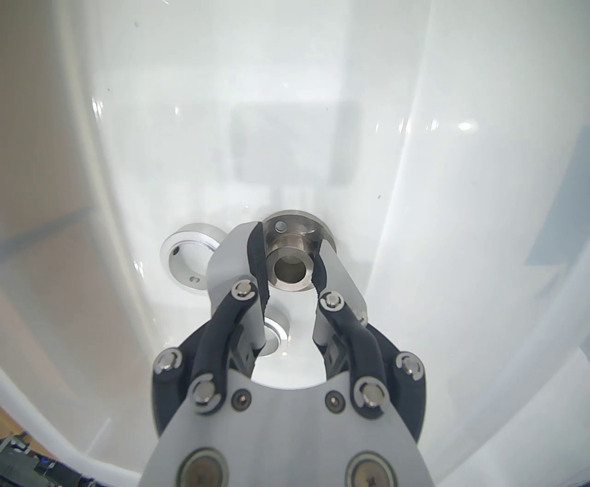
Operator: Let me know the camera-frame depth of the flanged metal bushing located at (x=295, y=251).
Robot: 12.1 cm.
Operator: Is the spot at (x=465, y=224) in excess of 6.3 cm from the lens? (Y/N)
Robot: Y.
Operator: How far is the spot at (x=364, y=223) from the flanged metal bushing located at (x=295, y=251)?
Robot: 4.8 cm.
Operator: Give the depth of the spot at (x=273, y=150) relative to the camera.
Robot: 12.1 cm.
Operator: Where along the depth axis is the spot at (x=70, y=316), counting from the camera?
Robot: 11.6 cm.
